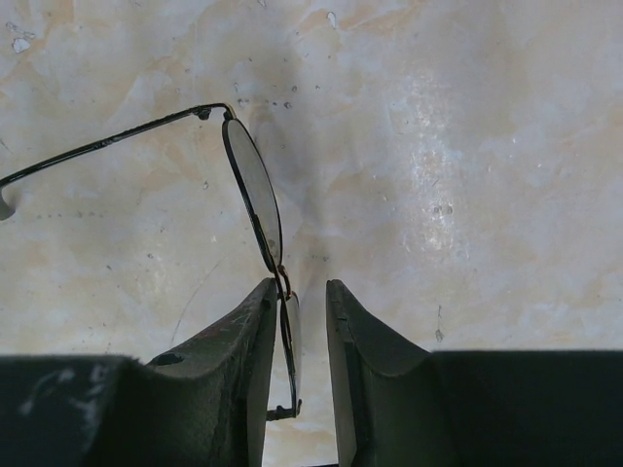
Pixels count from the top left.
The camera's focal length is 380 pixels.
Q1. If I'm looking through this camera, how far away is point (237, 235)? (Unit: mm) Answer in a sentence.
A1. It's 193 mm away.

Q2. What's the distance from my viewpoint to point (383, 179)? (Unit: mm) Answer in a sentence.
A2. Point (383, 179) sits about 179 mm away.

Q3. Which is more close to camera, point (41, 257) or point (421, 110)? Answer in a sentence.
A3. That's point (421, 110).

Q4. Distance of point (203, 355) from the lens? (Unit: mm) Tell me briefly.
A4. About 77 mm from the camera.

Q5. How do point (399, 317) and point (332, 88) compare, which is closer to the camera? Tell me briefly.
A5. Point (332, 88), by the look of it.

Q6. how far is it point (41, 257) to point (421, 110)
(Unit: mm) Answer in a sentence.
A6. It comes to 209 mm.

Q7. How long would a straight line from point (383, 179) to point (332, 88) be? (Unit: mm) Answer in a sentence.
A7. The distance is about 47 mm.

